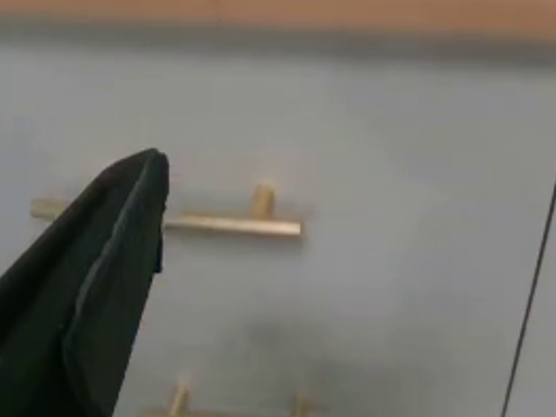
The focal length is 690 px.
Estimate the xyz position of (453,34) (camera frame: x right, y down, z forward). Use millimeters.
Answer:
(75, -74, 287)

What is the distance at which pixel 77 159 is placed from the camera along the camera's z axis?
407 millimetres

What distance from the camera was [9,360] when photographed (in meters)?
0.094

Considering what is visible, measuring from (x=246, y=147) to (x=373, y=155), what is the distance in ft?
0.224

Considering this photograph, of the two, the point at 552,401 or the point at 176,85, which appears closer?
the point at 176,85

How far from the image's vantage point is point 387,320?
49.3cm

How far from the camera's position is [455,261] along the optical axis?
0.432 meters

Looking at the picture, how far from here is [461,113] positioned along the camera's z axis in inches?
13.18

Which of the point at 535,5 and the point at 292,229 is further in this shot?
the point at 292,229

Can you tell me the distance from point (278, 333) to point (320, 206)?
0.496ft

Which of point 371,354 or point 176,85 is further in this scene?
point 371,354

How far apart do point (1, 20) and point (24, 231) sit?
170 mm

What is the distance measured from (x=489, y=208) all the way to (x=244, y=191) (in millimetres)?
143

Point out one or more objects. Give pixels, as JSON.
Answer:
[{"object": "drawer handles", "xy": [174, 219]}]

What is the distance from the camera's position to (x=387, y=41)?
306 millimetres

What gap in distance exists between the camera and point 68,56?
347 millimetres

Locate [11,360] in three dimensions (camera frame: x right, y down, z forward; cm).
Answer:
(-3.3, 1.9, 9.4)

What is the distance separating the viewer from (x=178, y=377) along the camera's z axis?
1.950 ft
